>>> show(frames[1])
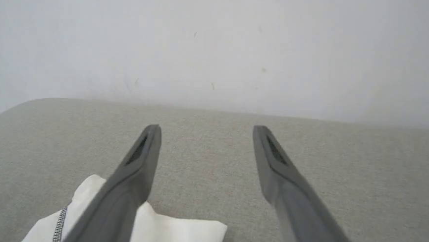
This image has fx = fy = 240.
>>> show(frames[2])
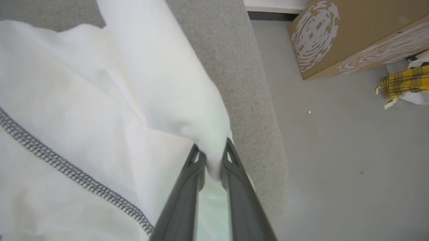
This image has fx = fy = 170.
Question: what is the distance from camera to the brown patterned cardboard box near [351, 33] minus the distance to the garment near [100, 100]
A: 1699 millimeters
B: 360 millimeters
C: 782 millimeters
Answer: B: 360 millimeters

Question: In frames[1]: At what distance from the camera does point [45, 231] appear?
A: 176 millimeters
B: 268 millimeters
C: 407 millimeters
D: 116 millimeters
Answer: B: 268 millimeters

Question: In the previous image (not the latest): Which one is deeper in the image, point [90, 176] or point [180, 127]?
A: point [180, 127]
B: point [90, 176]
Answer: A: point [180, 127]

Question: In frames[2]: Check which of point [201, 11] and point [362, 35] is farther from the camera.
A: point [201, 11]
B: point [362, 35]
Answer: B: point [362, 35]

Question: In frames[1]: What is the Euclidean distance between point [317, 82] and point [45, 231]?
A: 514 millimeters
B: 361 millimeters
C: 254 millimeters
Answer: A: 514 millimeters

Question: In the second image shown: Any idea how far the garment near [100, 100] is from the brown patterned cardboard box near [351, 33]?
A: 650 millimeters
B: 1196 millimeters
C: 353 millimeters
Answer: A: 650 millimeters

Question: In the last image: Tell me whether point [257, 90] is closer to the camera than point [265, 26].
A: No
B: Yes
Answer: B: Yes

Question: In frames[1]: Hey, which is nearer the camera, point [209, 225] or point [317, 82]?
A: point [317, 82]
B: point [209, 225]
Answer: B: point [209, 225]

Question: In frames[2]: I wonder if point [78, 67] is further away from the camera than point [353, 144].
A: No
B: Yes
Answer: A: No

